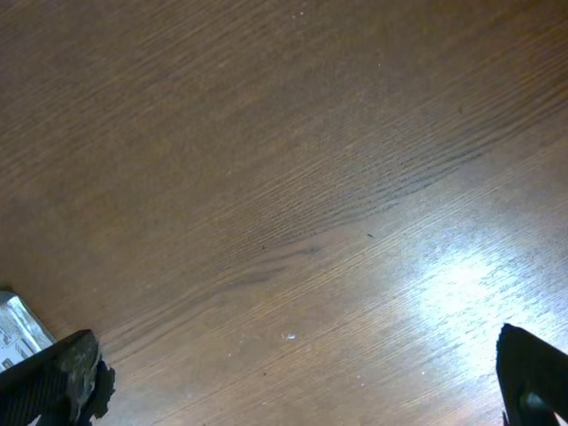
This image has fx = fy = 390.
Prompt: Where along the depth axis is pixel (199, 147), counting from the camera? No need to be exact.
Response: 31cm.

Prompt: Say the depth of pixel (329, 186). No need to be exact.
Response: 32cm.

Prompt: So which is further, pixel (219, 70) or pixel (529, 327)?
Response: Pixel (529, 327).

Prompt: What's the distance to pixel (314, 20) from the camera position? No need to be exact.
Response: 29cm.

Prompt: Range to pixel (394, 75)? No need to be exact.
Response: 30cm.

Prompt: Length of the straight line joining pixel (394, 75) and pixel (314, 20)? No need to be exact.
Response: 8cm.

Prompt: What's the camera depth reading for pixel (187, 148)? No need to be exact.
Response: 31cm.

